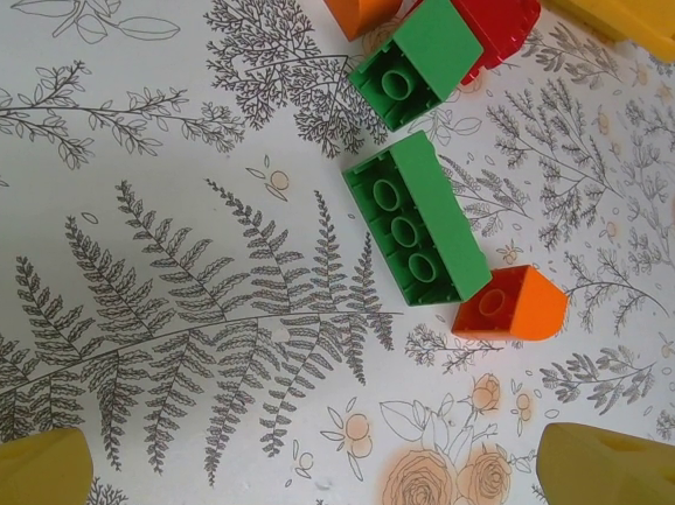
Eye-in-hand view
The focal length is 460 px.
**If a vertical line through the gripper splits the frame and I delete the piece holding the orange brick at x=508, y=306, is it the right or left piece that gets deleted?**
Right

**Suppose a hand presses on the camera-view left side of the orange brick at x=508, y=306 and shoves it sideways; will the orange brick at x=508, y=306 go toward the gripper or away from the gripper?**
Away from the gripper

